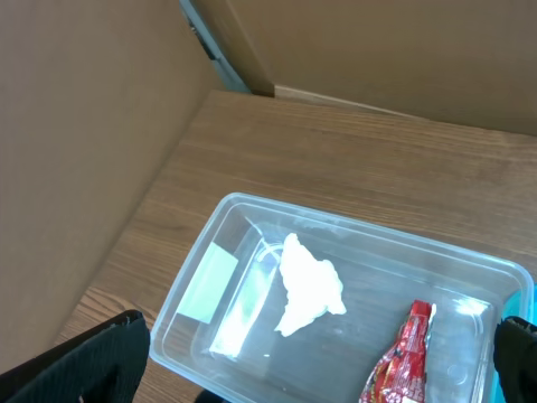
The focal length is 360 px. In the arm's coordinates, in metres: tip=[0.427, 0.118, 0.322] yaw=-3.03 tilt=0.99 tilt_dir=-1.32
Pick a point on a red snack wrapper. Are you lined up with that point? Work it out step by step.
Red snack wrapper: pixel (397, 376)
Spot straight below the gripper: (385, 387)
Offset right in the image ≈ 0.012 m
Offset up in the image ≈ 0.010 m
Image right, in the arm's axes = (cos(yaw), sin(yaw)) = (cos(-3.03), sin(-3.03)) = (-0.994, -0.111)
Image up, in the arm's axes = (-sin(yaw), cos(yaw)) = (0.111, -0.994)
Move = offset right × image right + offset up × image up = 0.012 × (-0.994, -0.111) + 0.010 × (0.111, -0.994) = (-0.011, -0.011) m
Goal = tip + move = (0.427, 0.118) + (-0.011, -0.011) = (0.416, 0.107) m
Length of the move = √((-0.011)² + (-0.011)²) = 0.016 m
Lined up (within 0.02 m)? 0.016 < 0.02, so yes
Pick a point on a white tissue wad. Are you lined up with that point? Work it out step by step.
White tissue wad: pixel (311, 280)
Spot straight below the gripper: (385, 387)
Offset right in the image ≈ -0.071 m
Offset up in the image ≈ 0.104 m
Image right, in the arm's axes = (cos(yaw), sin(yaw)) = (cos(-3.03), sin(-3.03)) = (-0.994, -0.111)
Image up, in the arm's axes = (-sin(yaw), cos(yaw)) = (0.111, -0.994)
Move = offset right × image right + offset up × image up = -0.071 × (-0.994, -0.111) + 0.104 × (0.111, -0.994) = (0.082, -0.095) m
Goal = tip + move = (0.427, 0.118) + (0.082, -0.095) = (0.509, 0.023) m
Length of the move = √(0.082² + (-0.095)²) = 0.125 m
Lined up (within 0.02 m)? 0.125 ≥ 0.02, so no
